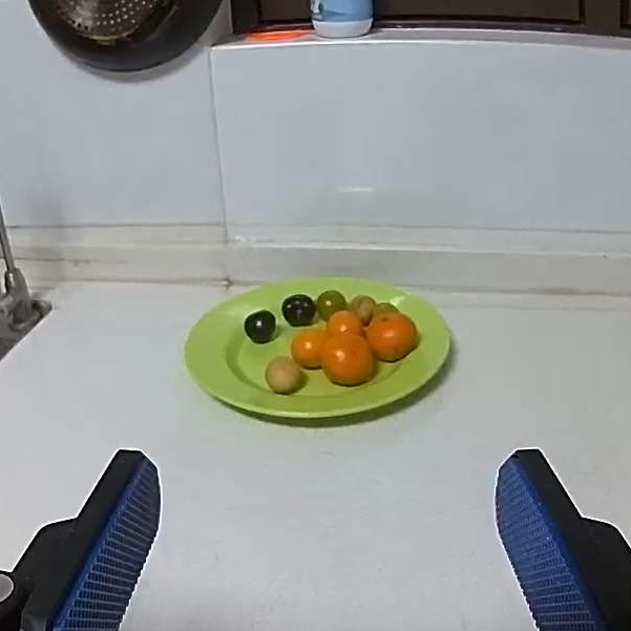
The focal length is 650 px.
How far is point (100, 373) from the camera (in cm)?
53.2
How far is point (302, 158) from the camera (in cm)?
62.6
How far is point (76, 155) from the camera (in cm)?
66.5
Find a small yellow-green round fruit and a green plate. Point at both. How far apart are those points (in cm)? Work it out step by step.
Small yellow-green round fruit: pixel (286, 376), depth ≈ 48.3 cm
Green plate: pixel (222, 357), depth ≈ 53.1 cm
Gap in the image plane ≈ 5.7 cm
Depth gap = 53.1 - 48.3 = 4.8 cm
Distance = √(gap in the image plane² + depth gap²) = √(5.7² + 4.8²) = 7.5 cm
